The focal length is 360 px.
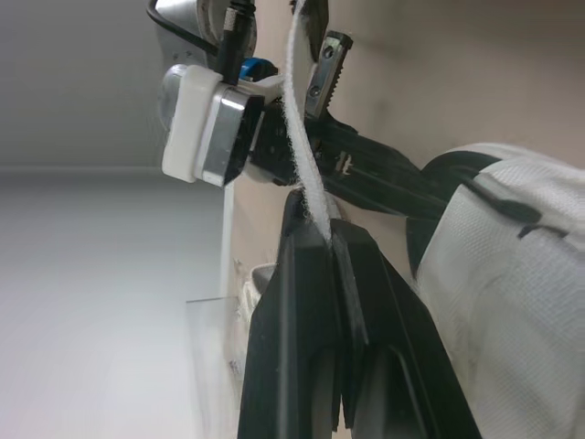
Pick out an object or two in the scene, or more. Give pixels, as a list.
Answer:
- white strap (306, 168)

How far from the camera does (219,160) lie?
5.56 inches

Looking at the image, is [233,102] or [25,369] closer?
[233,102]

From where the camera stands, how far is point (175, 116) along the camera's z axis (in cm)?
13.8

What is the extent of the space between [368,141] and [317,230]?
108mm

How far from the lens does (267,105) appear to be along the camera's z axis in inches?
7.05

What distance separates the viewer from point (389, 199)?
16.9 cm

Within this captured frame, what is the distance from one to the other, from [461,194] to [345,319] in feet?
0.348

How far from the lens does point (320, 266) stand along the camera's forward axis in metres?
0.068

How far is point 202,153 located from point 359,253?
0.298ft

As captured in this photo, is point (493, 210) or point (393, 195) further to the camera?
point (393, 195)

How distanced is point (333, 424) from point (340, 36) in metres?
0.166

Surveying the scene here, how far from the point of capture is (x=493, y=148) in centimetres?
15.7

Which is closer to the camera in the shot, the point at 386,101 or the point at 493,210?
the point at 493,210

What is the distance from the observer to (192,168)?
14.2cm

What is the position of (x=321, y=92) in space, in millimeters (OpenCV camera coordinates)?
(13, -62, 178)

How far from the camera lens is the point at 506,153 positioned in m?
0.150

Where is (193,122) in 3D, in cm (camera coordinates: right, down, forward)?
(-3.9, -3.7, 13.7)
